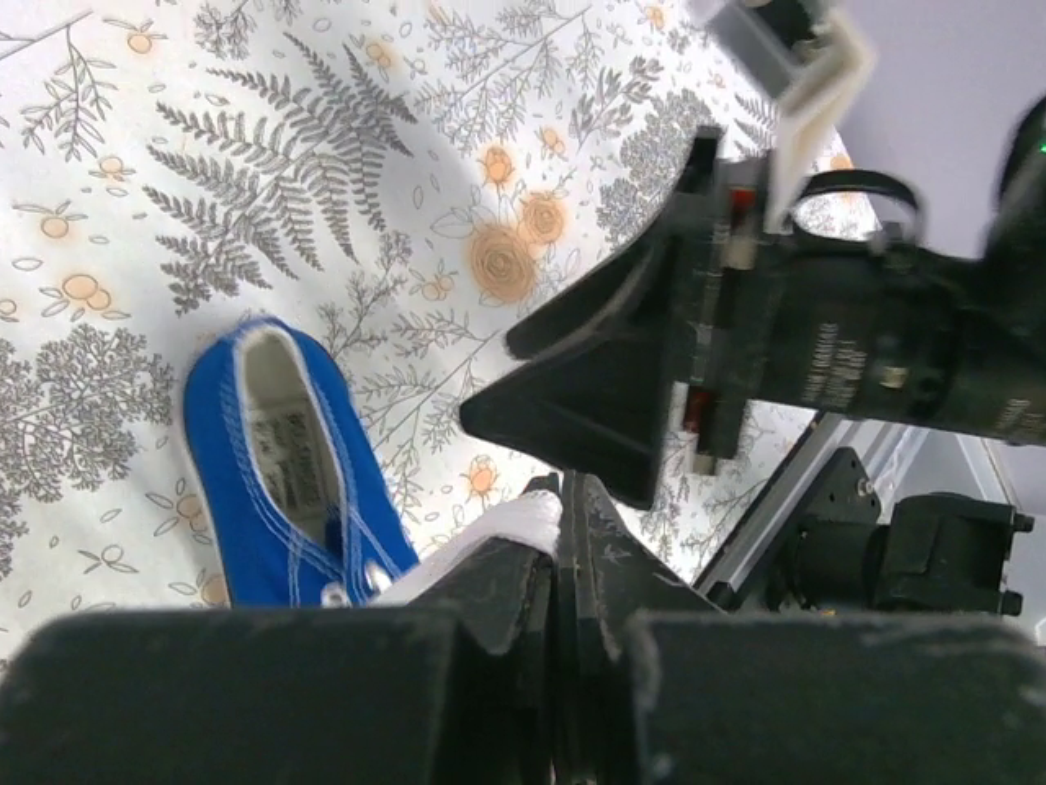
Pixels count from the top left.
### Does the label come in narrower than 0.04 metres?
yes

### right or left: to end up in the horizontal centre of the frame, which way does the label move?
right

### Toward which side of the image, left or right, must the blue sneaker move to be horizontally centred?
right

